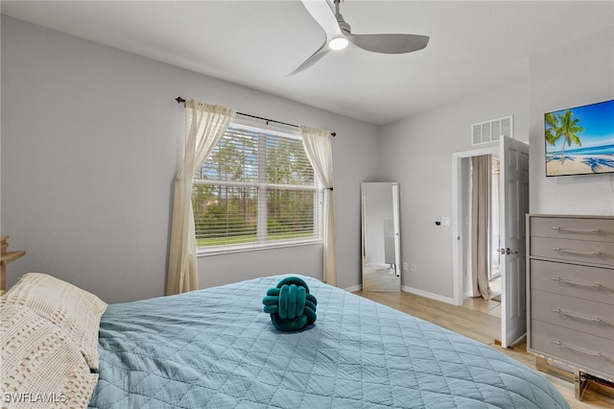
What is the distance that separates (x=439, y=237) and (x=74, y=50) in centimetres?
444

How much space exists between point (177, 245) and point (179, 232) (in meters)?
0.12

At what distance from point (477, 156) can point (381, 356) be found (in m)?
3.60

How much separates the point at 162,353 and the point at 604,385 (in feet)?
9.77

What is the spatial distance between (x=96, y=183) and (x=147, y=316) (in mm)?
1393

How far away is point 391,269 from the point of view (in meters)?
4.26

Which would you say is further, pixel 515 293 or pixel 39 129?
pixel 515 293

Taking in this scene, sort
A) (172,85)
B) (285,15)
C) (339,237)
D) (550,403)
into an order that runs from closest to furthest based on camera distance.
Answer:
(550,403) → (285,15) → (172,85) → (339,237)

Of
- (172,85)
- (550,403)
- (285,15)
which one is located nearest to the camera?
(550,403)

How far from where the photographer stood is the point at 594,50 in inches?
88.0

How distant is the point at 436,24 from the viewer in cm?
208

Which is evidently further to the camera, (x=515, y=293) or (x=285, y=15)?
(x=515, y=293)

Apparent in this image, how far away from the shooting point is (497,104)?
3244mm

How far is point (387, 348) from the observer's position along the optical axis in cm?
121

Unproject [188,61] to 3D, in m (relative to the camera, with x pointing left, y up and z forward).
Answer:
(1.13, 1.36, 2.63)

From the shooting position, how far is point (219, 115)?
9.54ft

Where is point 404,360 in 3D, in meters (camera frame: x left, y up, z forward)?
(-0.39, -0.63, 1.12)

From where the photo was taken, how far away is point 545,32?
7.20 ft

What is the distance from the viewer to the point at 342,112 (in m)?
4.05

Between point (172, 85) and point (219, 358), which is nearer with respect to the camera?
point (219, 358)

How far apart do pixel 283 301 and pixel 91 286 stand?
189cm

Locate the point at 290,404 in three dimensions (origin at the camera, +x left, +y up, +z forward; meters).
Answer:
(0.05, -0.65, 0.89)

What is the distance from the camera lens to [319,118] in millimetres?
3885
